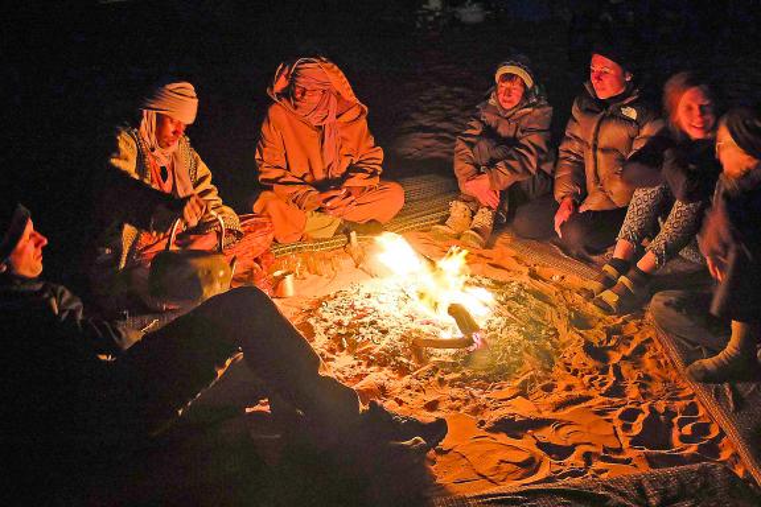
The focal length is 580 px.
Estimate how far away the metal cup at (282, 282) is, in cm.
467.2
